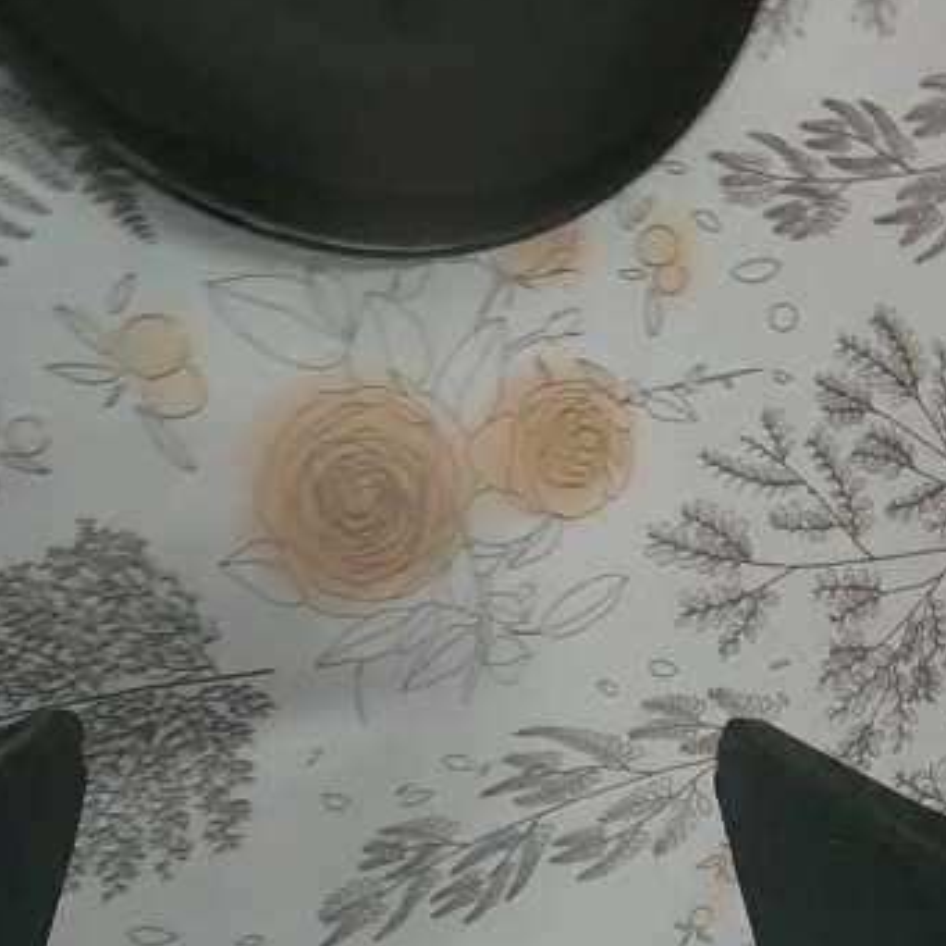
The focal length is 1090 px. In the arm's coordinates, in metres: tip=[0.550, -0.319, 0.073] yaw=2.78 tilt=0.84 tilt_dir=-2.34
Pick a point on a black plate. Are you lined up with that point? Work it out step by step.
Black plate: at (359, 92)
Where the gripper would land if lowered straight down: (292, 678)
Offset right in the picture ≈ 0.008 m
Offset up in the picture ≈ 0.096 m
Picture right, in the arm's axes = (cos(yaw), sin(yaw)) = (cos(2.78), sin(2.78)) = (-0.935, 0.354)
Picture up, in the arm's axes = (-sin(yaw), cos(yaw)) = (-0.354, -0.935)
Move = offset right × picture right + offset up × picture up = 0.008 × (-0.935, 0.354) + 0.096 × (-0.354, -0.935) = (-0.041, -0.087) m
Target = tip + move = (0.550, -0.319) + (-0.041, -0.087) = (0.509, -0.406) m
Distance to move = √((-0.041)² + (-0.087)²) = 0.096 m
Lined up (within 0.02 m)? 0.096 ≥ 0.02, so no
